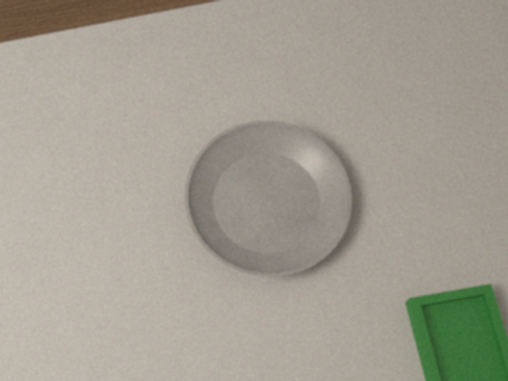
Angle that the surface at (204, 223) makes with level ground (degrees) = 34
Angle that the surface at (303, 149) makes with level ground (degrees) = 32
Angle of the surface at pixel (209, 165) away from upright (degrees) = 57
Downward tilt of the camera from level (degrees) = 68
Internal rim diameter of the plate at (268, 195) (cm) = 14
